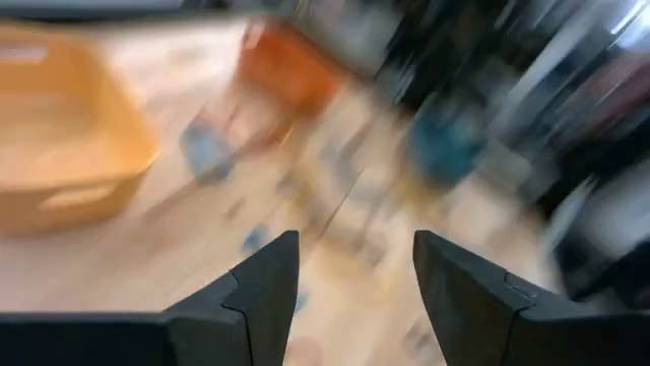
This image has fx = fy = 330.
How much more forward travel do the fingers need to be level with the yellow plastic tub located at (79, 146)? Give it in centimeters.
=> 15.4cm in the pointing direction.
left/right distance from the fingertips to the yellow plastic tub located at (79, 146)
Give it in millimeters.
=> Roughly 206mm to the left for the yellow plastic tub located at (79, 146).
